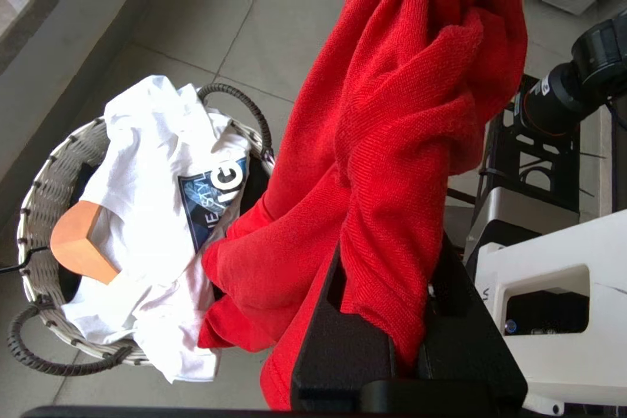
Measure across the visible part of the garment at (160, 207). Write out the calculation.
Real size ≈ 37.4 cm
Edges: (138, 343), (181, 88)
Size in pixels = √((181 - 138)² + (343 - 88)²) = 259 px
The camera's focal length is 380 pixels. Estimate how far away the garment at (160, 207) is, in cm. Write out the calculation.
Depth = focal length · real size / size in pixels = 380 · 37.4 / 259 = 54.9 cm
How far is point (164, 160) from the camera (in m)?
0.554
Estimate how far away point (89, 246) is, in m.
0.506
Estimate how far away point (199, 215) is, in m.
0.543
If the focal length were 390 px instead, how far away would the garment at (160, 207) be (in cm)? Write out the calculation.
Depth = focal length · real size / size in pixels = 390 · 37.4 / 259 = 56.3 cm
